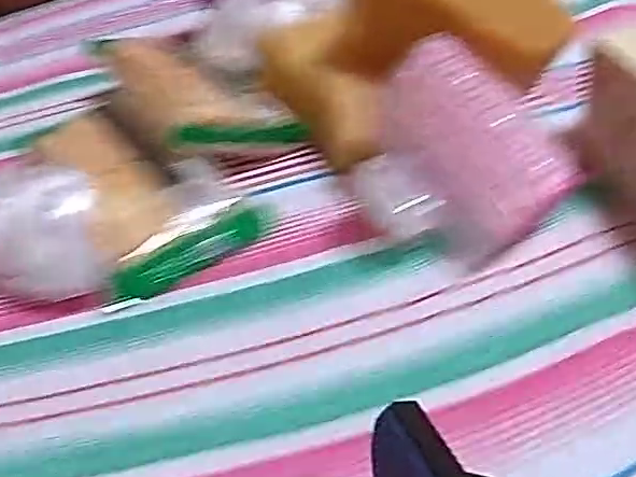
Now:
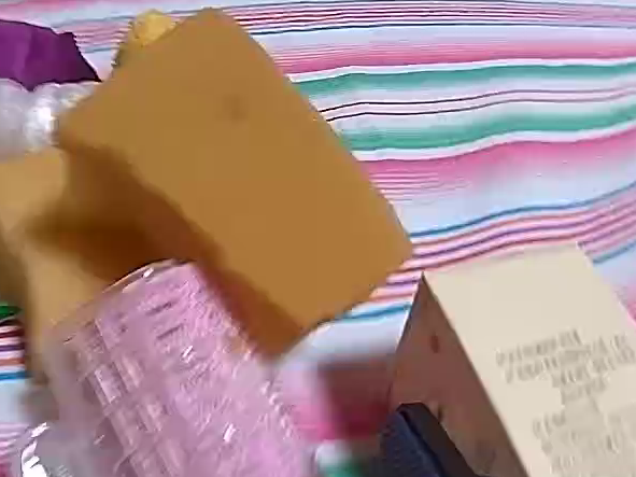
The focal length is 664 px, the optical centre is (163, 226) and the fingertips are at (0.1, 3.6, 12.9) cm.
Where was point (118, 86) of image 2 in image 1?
out of view
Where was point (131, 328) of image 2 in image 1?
[429, 74]
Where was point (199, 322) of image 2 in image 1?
[468, 65]
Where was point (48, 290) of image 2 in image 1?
[345, 91]
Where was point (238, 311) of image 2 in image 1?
[488, 57]
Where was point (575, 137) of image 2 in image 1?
out of view
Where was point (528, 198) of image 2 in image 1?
out of view
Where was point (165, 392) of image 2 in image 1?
[461, 109]
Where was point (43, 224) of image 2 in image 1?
[330, 55]
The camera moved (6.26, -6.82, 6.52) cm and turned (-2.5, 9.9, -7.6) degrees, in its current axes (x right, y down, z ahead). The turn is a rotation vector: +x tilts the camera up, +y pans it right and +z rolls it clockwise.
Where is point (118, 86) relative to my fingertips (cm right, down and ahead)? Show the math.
Same point in image 1: out of view, so can't triangulate
Depth ≈ 15.0 cm
Right of the camera = (x - centre x) × depth / focal length = (118 - 163) × 15.0 / 664 = -1.0 cm
Down from the camera = (y - centre y) × depth / focal length = (86 - 226) × 15.0 / 664 = -3.2 cm
From the fingertips = (right, down, depth) - fingertips = (-1.0, -3.2, 15.0) - (0.1, 3.6, 12.9) = (-1.1, -6.8, 2.1) cm
Would closing now pinch that exact spot? no
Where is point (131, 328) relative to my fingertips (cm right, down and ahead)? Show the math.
Same point in image 1: (429, 74)
Lens distortion: large, but it has little effect on this depth
With the camera's turn undone = (429, 74) rotated by (2.5, -9.9, 7.6) degrees = (324, 80)
Disparity in y = 80 - 328 = -248 px
Pixels from centre = 80 - 226 = -146 px
Depth = (focal length × move down - pixels from centre × move ahead) / disparity = (664 × (-6.82) - (-146) × 6.52) / (-248) = (-4528.48 - (-951.92)) / (-248) = -3576.56 / (-248) = 14.4 cm
Right of the camera = (x - centre x) × depth / focal length = (131 - 163) × 14.4 / 664 = -0.7 cm
Down from the camera = (y - centre y) × depth / focal length = (328 - 226) × 14.4 / 664 = 2.2 cm
From the fingertips = (right, down, depth) - fingertips = (-0.7, 2.2, 14.4) - (0.1, 3.6, 12.9) = (-0.8, -1.4, 1.5) cm
Would closing now pinch that exact spot? no
